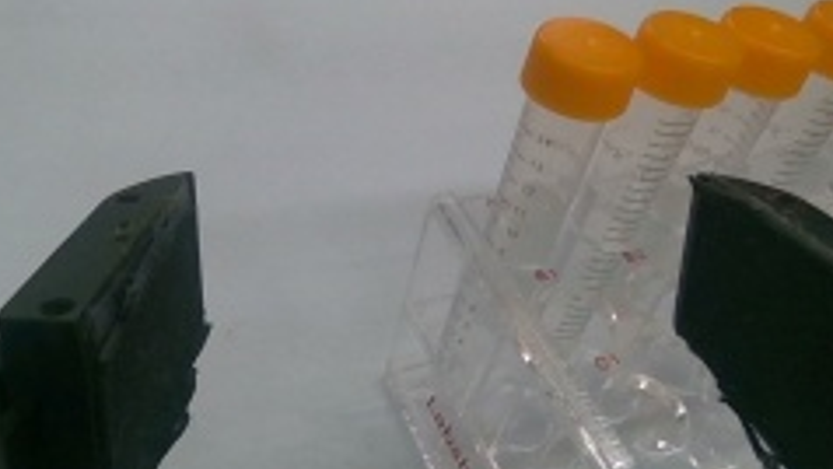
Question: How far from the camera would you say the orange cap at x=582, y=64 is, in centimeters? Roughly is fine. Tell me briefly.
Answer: Along the camera's viewing axis, the orange cap at x=582, y=64 is 14cm out.

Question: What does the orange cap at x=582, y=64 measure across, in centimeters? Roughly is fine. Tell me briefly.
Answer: The real width of the orange cap at x=582, y=64 is roughly 2cm.

